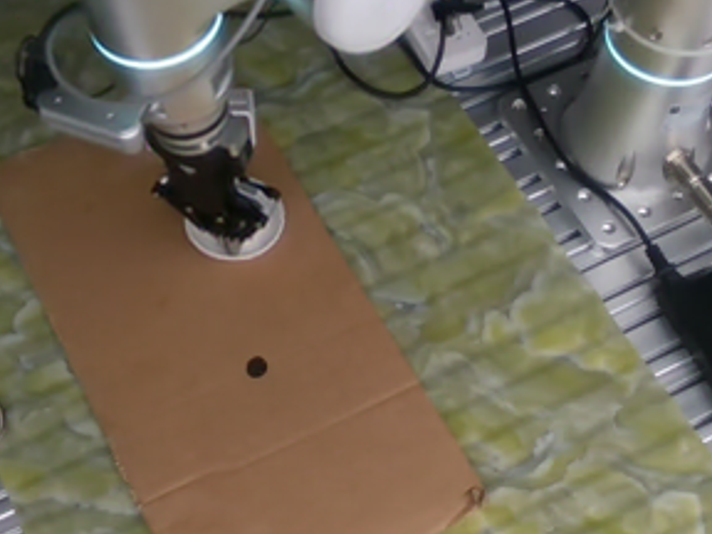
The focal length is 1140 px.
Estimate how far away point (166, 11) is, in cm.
81.3
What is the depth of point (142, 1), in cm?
79.8
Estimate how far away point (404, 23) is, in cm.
81.5
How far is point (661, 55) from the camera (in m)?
1.063
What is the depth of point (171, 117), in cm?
91.5
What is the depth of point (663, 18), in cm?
102.6
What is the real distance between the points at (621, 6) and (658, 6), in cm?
5.6
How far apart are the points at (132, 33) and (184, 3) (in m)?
0.045
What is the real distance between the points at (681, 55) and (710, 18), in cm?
5.0
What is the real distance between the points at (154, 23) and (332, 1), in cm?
13.9
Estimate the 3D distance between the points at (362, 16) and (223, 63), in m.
0.160
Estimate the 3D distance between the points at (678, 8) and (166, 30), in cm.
46.2
